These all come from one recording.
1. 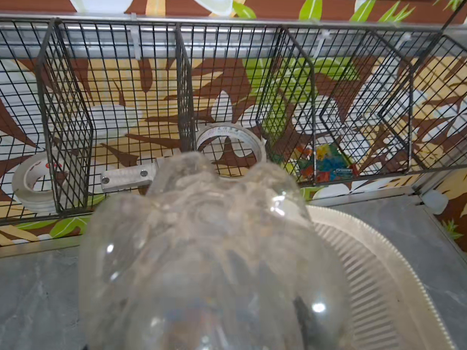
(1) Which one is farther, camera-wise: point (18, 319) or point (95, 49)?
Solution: point (18, 319)
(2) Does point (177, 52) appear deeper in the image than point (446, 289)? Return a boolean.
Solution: false
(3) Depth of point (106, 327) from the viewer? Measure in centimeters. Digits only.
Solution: 5.8
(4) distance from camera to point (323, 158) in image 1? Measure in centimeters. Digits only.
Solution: 35.2
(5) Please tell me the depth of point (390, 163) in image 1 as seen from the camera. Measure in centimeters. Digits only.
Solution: 64.8
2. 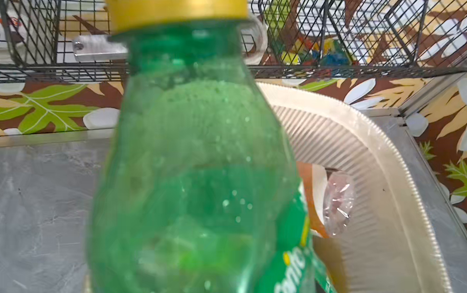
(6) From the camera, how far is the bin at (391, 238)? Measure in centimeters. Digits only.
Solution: 23.8
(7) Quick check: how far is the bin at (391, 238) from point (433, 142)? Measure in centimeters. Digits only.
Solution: 64.2
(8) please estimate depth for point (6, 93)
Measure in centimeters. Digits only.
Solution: 39.0
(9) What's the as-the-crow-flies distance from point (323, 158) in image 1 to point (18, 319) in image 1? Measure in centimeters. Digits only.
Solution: 54.0
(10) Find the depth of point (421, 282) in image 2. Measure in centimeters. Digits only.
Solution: 20.7
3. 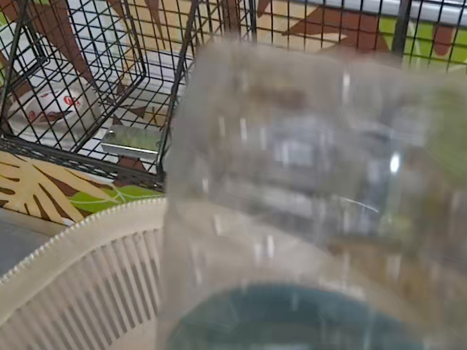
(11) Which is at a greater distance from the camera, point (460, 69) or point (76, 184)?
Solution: point (76, 184)
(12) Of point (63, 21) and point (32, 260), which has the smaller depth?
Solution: point (32, 260)
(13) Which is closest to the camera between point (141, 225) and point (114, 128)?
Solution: point (141, 225)
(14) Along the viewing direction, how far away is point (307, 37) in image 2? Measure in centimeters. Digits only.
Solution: 45.0
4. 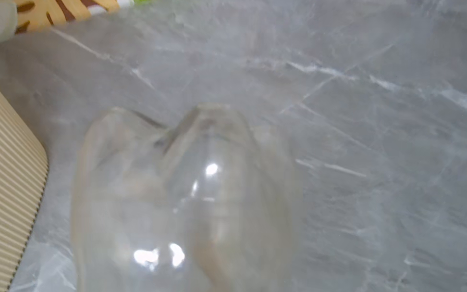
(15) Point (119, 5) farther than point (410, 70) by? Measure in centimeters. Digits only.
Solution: 10.8
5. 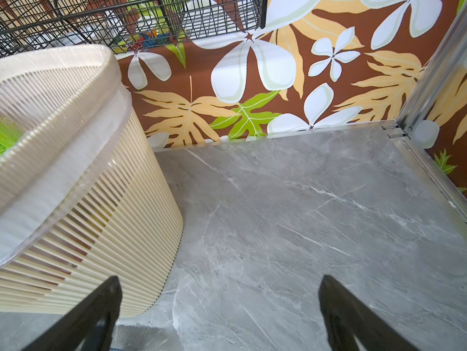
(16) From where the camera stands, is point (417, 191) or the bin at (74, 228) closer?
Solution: bin at (74, 228)
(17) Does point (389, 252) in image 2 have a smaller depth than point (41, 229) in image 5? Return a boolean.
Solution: false
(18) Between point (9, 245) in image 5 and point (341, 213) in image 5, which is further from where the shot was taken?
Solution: point (341, 213) in image 5
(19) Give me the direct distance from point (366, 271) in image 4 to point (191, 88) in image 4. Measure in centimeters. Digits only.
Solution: 22.2
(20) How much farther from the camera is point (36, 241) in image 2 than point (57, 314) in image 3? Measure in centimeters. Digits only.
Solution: 10.5
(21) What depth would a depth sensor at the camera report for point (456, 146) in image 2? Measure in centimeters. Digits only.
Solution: 67.4
